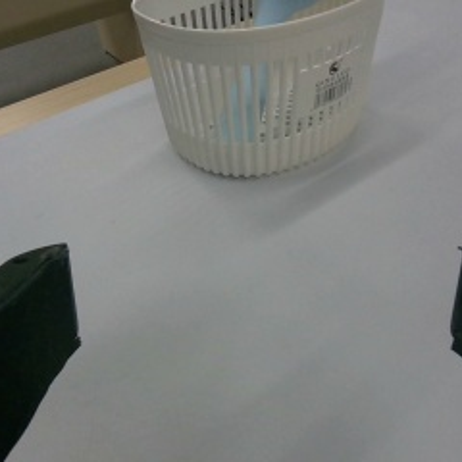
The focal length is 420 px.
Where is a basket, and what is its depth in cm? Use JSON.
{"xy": [260, 106], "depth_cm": 23.7}
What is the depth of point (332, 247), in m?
0.24
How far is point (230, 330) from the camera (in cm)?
20.9
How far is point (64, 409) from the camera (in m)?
0.19
